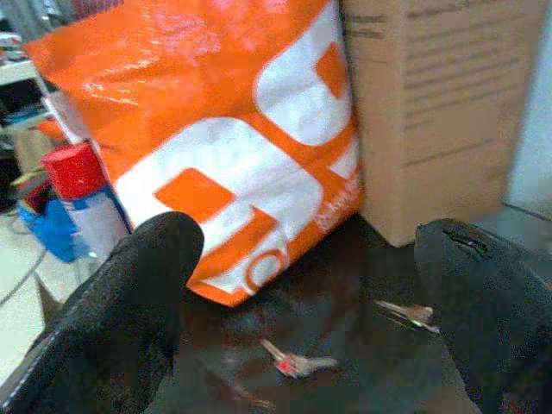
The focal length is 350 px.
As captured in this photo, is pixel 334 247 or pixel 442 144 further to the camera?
pixel 334 247

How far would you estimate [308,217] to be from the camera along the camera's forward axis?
43.9cm

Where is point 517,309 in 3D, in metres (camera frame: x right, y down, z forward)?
(0.043, 0.018, 0.063)

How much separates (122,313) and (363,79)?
0.405 metres

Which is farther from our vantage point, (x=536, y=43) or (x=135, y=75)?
(x=536, y=43)

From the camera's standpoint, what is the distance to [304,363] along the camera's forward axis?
1.155ft

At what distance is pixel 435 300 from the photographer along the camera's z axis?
8.9 cm

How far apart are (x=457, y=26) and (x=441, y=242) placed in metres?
0.346

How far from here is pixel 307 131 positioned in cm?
39.1

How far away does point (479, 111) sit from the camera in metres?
0.402

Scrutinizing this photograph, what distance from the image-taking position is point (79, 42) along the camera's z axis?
0.305 metres

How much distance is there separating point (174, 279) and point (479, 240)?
0.070 meters

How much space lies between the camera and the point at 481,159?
1.442 feet

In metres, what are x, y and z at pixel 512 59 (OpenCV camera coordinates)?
(0.253, -0.161, 0.381)

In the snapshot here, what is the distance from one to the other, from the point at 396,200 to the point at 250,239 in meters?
0.186

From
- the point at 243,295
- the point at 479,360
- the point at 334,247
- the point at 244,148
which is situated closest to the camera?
the point at 479,360

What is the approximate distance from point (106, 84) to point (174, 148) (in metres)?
0.080

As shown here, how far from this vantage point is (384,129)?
40.2 centimetres

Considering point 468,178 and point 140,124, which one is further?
point 468,178

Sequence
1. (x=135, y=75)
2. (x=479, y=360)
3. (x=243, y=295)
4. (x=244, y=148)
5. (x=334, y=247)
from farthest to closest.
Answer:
(x=334, y=247), (x=243, y=295), (x=244, y=148), (x=135, y=75), (x=479, y=360)

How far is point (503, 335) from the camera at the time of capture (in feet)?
0.216

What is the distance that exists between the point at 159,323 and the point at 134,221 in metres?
0.335

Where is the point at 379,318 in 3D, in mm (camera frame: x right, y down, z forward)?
(110, 122, 385)
